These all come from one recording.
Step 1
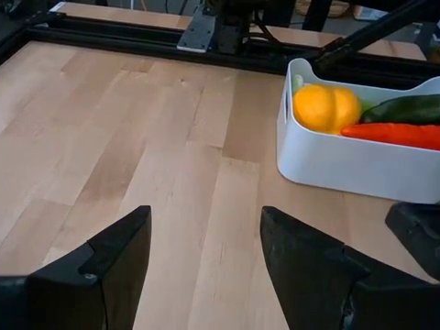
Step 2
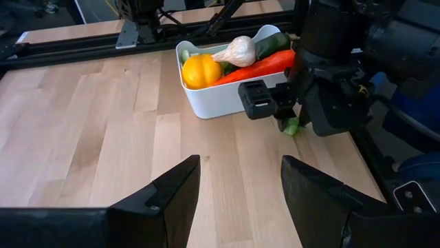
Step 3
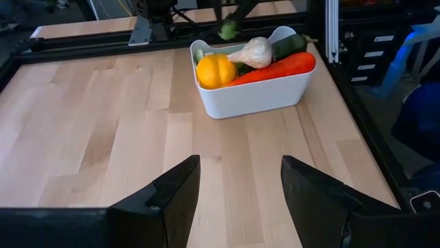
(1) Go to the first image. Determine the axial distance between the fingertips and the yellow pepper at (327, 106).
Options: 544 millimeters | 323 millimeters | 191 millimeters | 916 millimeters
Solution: 191 millimeters
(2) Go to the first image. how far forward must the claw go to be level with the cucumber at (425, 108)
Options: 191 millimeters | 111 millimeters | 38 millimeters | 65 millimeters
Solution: 191 millimeters
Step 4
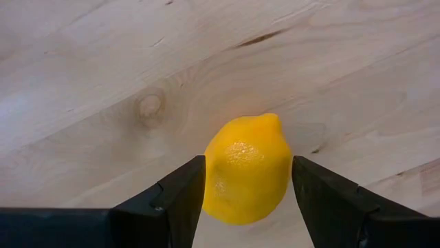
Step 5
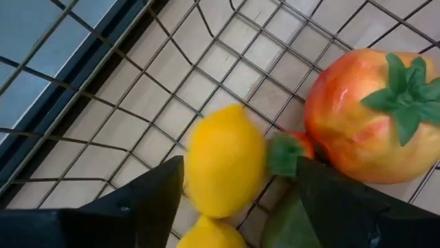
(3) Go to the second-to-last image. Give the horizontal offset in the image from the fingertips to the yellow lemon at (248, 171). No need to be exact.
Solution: 3 millimeters right
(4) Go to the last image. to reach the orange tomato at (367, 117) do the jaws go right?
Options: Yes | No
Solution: Yes
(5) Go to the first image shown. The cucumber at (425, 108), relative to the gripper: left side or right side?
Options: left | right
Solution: right
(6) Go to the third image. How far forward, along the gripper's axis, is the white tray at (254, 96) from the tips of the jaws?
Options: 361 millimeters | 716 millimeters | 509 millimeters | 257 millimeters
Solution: 257 millimeters
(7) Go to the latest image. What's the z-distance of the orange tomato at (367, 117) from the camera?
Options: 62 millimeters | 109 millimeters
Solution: 109 millimeters
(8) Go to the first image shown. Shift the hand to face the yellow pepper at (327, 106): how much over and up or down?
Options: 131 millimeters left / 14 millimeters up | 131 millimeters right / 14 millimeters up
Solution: 131 millimeters right / 14 millimeters up
